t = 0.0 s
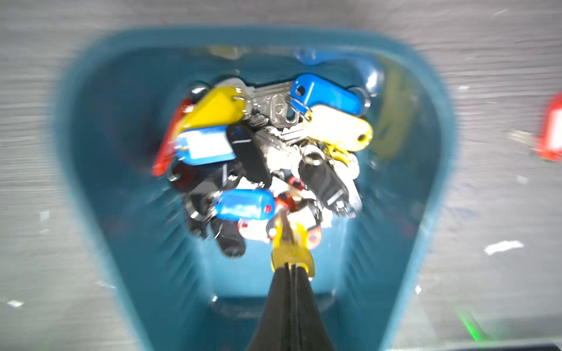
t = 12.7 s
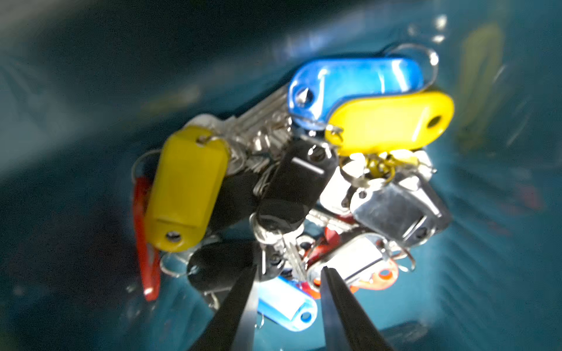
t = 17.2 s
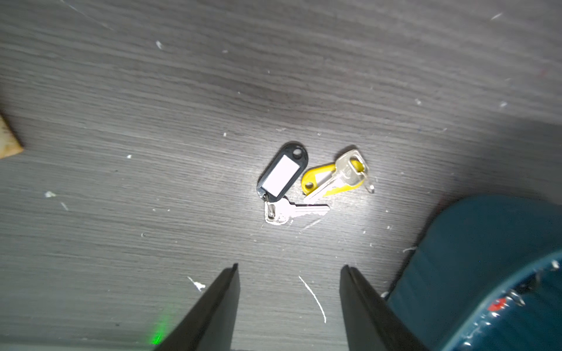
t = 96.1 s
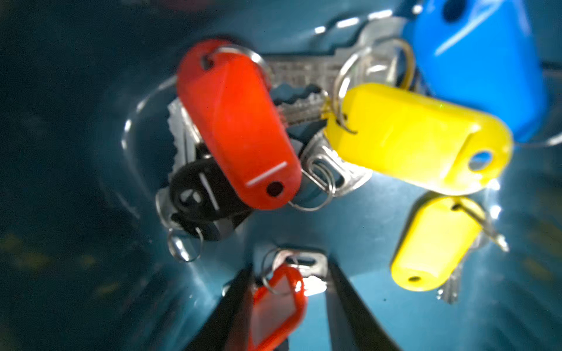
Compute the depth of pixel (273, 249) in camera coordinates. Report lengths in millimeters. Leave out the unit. 86
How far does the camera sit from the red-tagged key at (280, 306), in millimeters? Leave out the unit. 82
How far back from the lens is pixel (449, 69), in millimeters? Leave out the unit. 52
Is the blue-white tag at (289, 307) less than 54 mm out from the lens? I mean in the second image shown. Nope
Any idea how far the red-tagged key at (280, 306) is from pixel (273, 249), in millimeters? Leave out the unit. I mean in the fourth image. 21
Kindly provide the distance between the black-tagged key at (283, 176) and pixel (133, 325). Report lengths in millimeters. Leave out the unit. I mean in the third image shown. 227
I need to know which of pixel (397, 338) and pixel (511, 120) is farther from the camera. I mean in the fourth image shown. pixel (397, 338)
